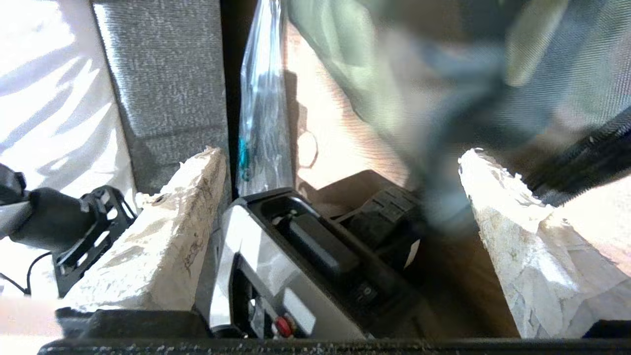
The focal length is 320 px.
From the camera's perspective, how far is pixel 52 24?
483 millimetres

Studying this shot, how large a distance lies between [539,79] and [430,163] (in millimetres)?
96

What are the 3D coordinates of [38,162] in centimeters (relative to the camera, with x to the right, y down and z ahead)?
(-48.3, -3.0, 54.6)

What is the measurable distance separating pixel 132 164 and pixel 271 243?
0.433 meters

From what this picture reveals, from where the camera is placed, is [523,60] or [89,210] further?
[89,210]

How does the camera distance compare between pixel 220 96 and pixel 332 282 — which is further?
pixel 220 96

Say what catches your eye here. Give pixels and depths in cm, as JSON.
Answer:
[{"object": "bag", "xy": [395, 59], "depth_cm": 25.7}]

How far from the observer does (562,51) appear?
185mm

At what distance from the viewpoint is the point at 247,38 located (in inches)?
27.00

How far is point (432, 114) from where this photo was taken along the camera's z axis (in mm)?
247

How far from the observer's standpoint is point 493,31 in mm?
205

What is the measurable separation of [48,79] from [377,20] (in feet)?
1.781

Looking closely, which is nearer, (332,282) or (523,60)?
(523,60)

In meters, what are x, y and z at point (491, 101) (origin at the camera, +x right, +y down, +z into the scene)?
(0.119, -0.054, 0.216)

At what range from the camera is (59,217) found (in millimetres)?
435

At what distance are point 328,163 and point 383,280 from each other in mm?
354

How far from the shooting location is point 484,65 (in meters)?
0.214

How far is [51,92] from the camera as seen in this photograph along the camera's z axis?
51.4 cm
